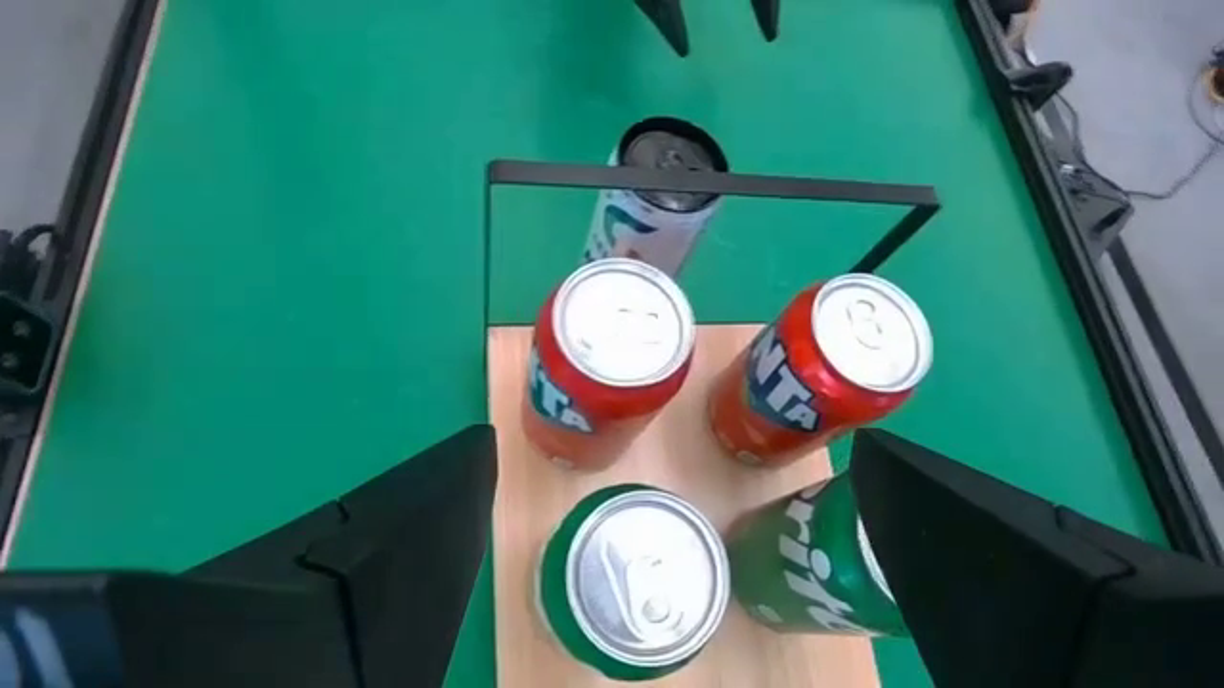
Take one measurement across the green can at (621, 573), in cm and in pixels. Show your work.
True size ≈ 6.0 cm
Endpoints: (557, 531), (713, 635)
Apparent size = √((713 − 557)² + (635 − 531)²) = 187 px
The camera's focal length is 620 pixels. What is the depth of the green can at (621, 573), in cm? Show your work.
Depth = focal length × true size / apparent size = 620 × 6.0 / 187 = 19.9 cm
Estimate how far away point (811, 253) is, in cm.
47.6
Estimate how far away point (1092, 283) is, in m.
0.509
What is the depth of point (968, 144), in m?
0.562
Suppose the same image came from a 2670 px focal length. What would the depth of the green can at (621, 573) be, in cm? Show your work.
Depth = focal length × true size / apparent size = 2670 × 6.0 / 187 = 85.7 cm
